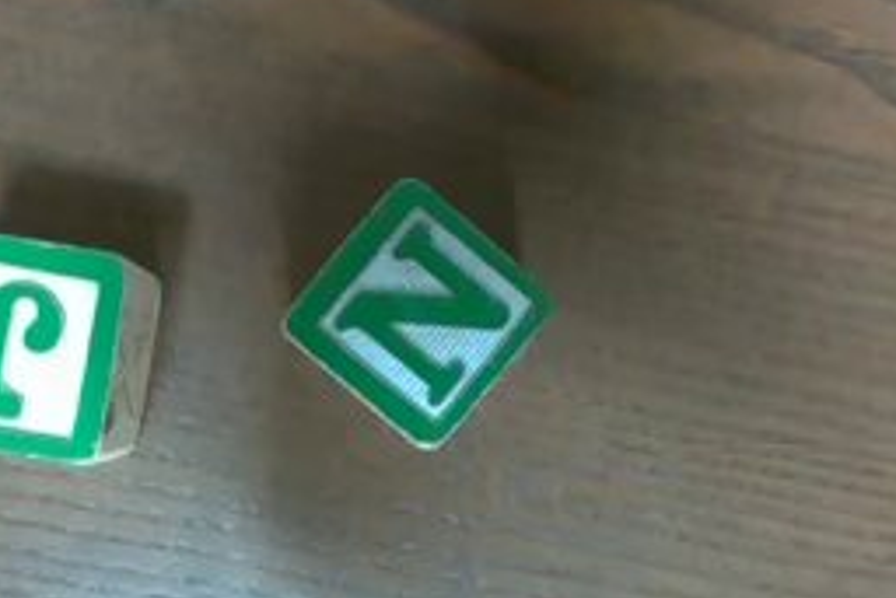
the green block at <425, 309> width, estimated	1.1 inches
